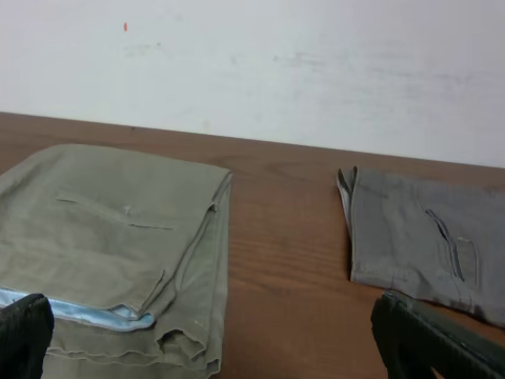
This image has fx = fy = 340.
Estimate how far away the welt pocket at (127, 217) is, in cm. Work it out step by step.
Real span ≈ 12.2 cm
Edge pixels: (56, 196), (167, 229)
Span in pixels = √((167 − 56)² + (229 − 196)²) = 116 px
Depth = focal length × real span / span in pixels = 340 × 12.2 / 116 = 35.8 cm
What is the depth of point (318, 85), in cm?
54.6
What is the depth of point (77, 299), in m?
0.25
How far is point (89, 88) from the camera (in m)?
0.58
